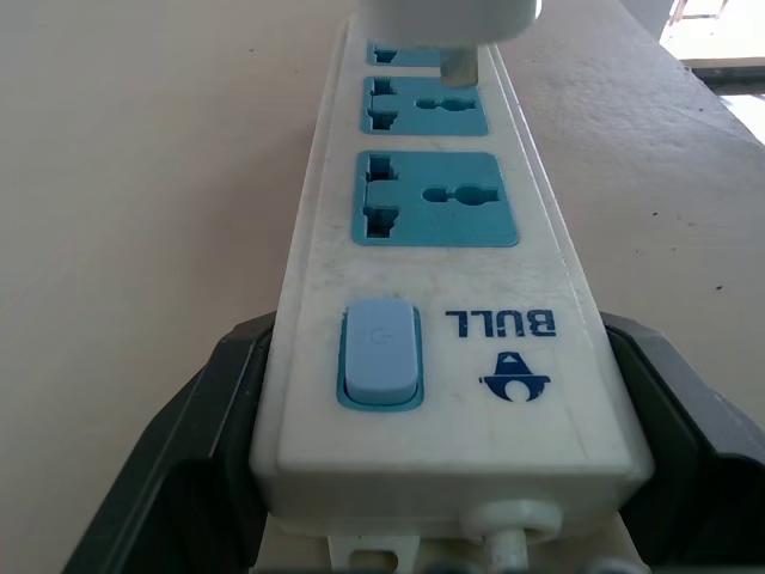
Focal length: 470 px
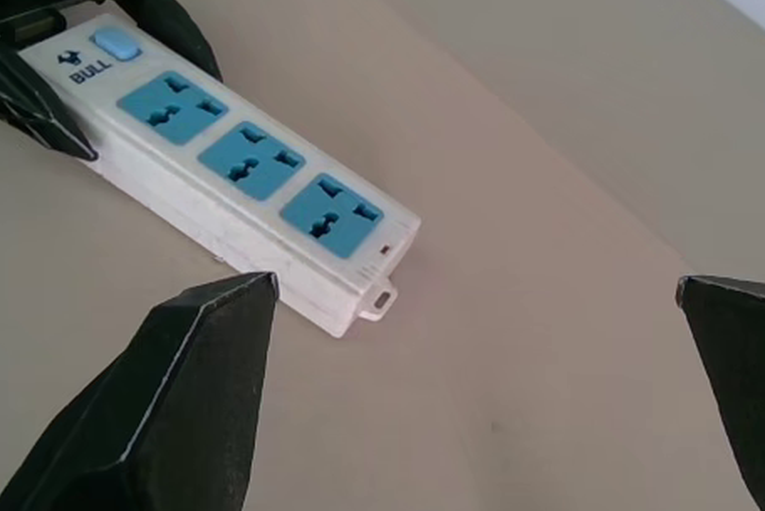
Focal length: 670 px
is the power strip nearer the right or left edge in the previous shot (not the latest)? right
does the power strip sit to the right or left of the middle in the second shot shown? left
